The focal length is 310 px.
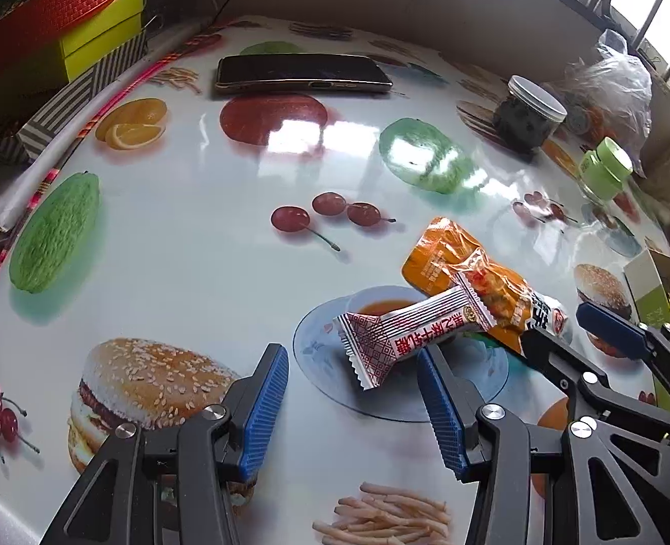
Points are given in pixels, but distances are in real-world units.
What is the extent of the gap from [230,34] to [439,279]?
400mm

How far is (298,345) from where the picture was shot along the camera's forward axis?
0.134m

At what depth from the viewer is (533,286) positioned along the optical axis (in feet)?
0.570

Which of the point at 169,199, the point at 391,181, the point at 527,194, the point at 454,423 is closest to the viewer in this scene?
the point at 454,423

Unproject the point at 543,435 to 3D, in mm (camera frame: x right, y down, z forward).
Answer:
(56, 45, 63)

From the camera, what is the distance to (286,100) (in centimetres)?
22.7

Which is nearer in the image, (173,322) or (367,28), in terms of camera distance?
(173,322)

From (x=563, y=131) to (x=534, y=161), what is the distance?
7.62 inches

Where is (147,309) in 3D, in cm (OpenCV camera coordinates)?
(-8.9, 1.7, 12.8)

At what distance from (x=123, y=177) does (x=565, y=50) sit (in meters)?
0.672

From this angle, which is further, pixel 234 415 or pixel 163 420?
pixel 163 420

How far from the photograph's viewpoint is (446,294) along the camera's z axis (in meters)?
0.137

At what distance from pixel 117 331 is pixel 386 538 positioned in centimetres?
15.2

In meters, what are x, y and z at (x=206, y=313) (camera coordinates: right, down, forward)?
(-0.059, 0.019, 0.134)

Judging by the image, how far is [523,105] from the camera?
0.765 feet

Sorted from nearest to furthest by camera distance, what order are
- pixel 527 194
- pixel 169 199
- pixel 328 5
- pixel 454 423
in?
pixel 454 423 → pixel 169 199 → pixel 527 194 → pixel 328 5

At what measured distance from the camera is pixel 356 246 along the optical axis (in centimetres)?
16.5

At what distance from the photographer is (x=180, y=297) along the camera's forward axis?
0.442 ft

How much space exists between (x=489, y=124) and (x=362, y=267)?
24.4cm

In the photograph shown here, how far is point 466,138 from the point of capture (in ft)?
0.809

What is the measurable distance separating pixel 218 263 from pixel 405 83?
27.3 centimetres

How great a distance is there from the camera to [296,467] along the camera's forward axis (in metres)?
0.108

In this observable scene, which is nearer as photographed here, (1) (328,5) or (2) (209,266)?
(2) (209,266)
